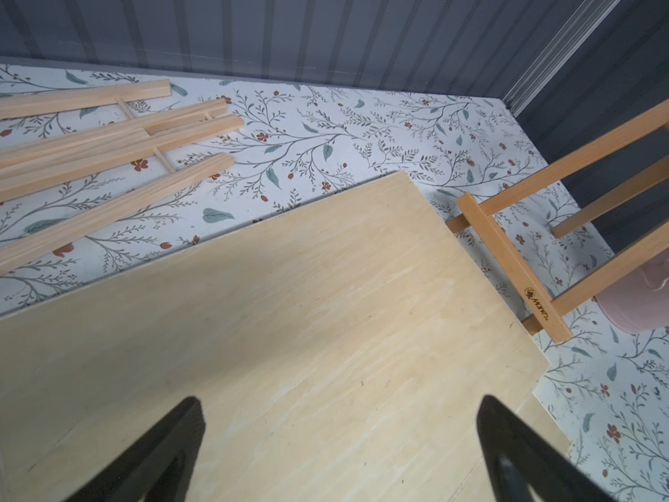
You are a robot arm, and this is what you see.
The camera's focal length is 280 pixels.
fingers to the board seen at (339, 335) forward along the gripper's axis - 15 cm
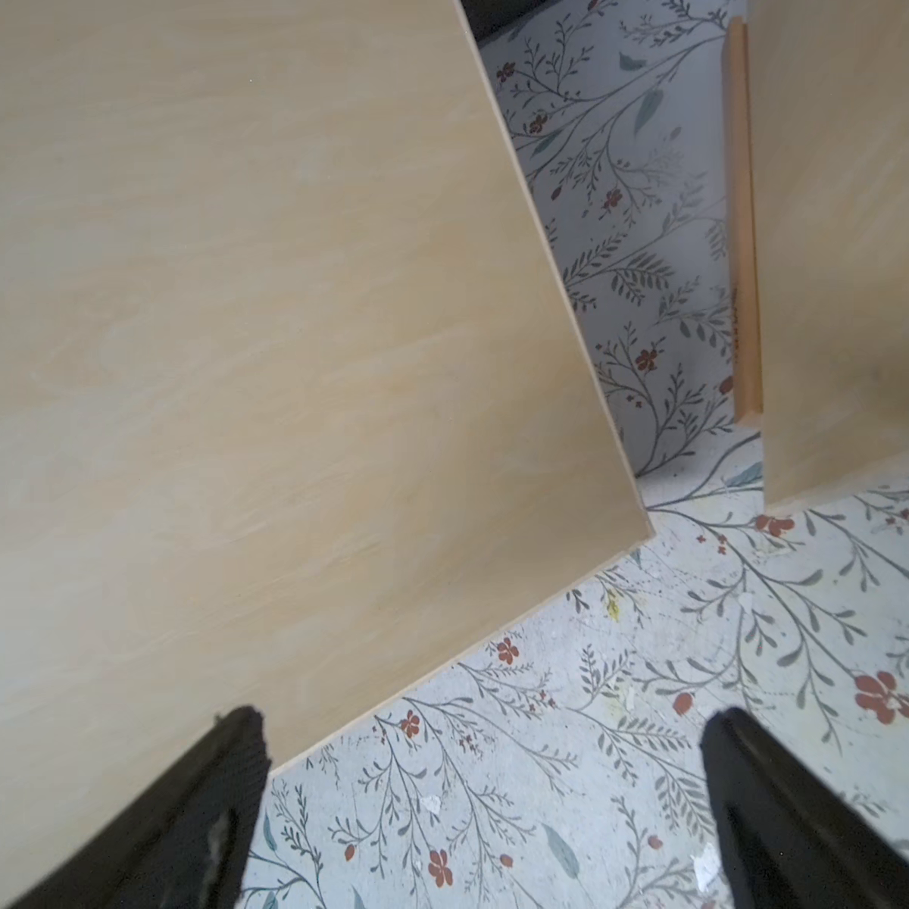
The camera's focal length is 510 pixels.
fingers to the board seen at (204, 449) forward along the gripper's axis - 7 cm
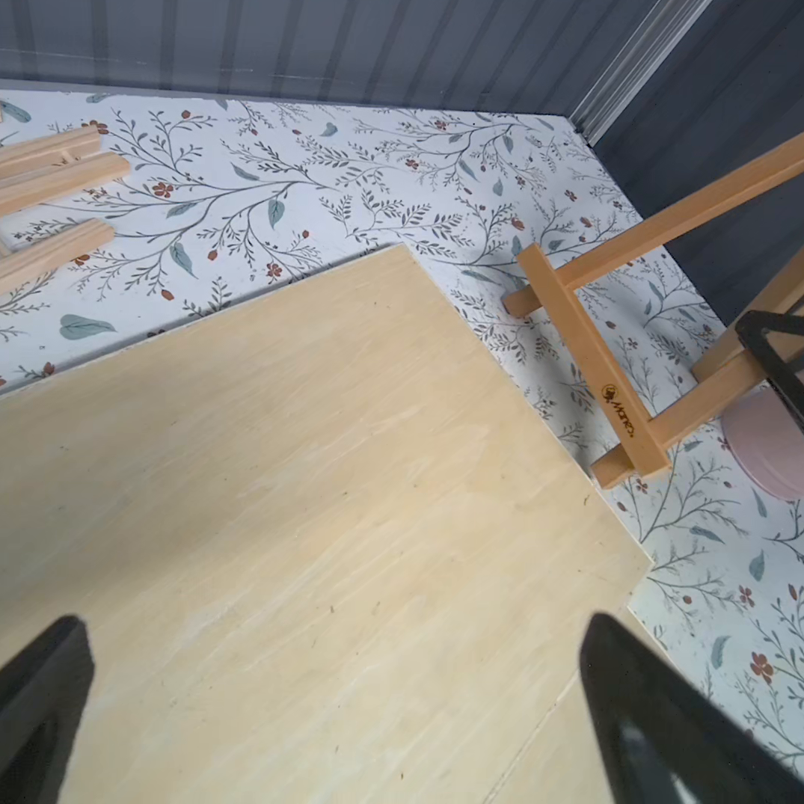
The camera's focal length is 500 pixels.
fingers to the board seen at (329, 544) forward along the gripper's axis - 16 cm
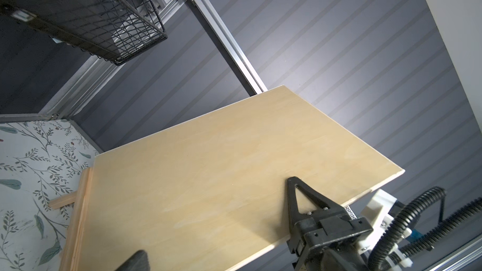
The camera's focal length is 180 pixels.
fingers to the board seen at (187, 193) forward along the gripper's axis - 14 cm
